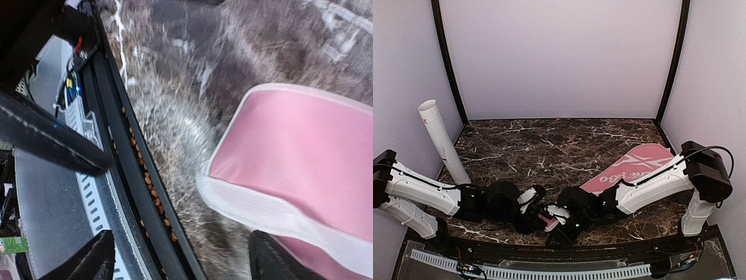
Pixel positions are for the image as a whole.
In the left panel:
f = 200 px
> how far forward must the claw go to be level with the black rail @ [125, 169]
(A) 1.9 in (B) 4.1 in
(B) 4.1 in
> To grab the black rail @ [125, 169], do I steer left or right?
(A) right (B) left
(B) left
